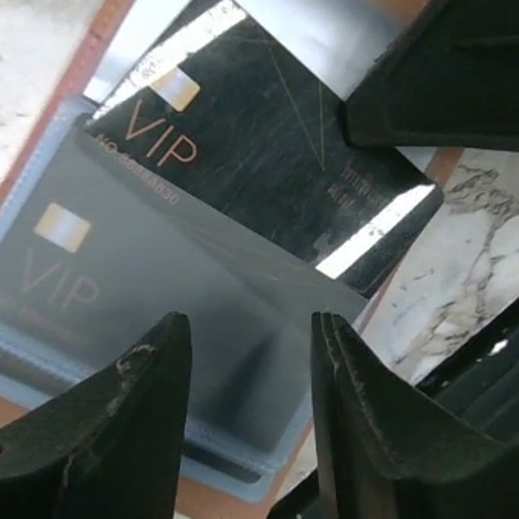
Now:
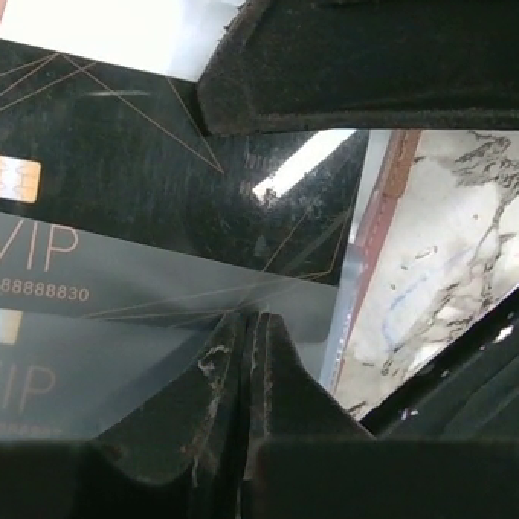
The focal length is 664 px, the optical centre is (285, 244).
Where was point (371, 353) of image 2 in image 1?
hidden
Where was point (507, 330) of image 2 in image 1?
[502, 343]
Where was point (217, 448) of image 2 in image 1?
on the gripper
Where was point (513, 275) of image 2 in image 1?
[506, 293]
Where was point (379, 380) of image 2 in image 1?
hidden
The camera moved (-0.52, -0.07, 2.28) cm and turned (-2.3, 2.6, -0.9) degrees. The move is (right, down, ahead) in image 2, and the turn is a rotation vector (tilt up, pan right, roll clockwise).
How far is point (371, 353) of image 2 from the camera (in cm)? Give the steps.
Same point in image 1: hidden, so can't triangulate
Depth ~ 17.5 cm
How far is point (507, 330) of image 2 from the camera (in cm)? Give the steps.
Same point in image 1: (502, 343)
Lens distortion: small
Without the rotation = (502, 343) rotated by (2.3, -2.6, 0.9) degrees = (467, 318)
Shift in x = 467 - 507 = -40 px
Pixels from centre = 467 - 285 = 182 px
Depth = (focal length * move right - pixels from centre * move ahead) / shift = (664 * (-0.52) - 182 * 2.28) / (-40) = (-345.28 - 414.96) / (-40) = -760.24 / (-40) = 19.0 cm
